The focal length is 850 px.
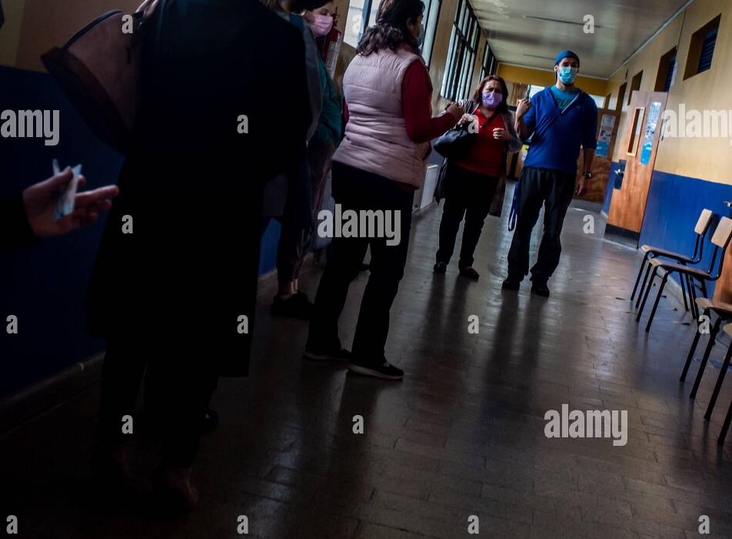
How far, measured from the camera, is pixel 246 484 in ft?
8.03

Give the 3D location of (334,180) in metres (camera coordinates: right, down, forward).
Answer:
(-0.13, -0.37, 3.52)

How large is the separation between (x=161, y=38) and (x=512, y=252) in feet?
15.1

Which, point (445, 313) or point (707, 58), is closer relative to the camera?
point (445, 313)

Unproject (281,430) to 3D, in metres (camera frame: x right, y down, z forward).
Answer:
(-0.29, 0.55, 2.89)

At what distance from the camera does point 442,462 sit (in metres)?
2.87

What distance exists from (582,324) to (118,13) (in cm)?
405

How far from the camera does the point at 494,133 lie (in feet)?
19.6

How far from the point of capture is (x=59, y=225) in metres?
1.38

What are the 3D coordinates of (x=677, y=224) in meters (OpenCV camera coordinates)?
(3.12, -0.45, 8.55)

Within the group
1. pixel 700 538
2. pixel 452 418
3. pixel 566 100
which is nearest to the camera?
pixel 700 538

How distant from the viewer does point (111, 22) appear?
2.03m

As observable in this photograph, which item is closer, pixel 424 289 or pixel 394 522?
pixel 394 522

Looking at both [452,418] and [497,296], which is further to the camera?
[497,296]

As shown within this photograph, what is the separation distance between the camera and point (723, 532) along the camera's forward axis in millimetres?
2664

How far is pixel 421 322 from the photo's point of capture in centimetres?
482

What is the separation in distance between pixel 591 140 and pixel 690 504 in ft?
12.1

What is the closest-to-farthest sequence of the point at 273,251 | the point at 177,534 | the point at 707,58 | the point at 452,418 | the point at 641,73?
the point at 177,534 < the point at 452,418 < the point at 273,251 < the point at 707,58 < the point at 641,73

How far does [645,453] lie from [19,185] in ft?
7.96

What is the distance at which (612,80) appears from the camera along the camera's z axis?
20.6 metres

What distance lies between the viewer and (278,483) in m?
2.49

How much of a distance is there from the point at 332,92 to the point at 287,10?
0.90m

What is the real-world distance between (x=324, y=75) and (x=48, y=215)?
2192mm
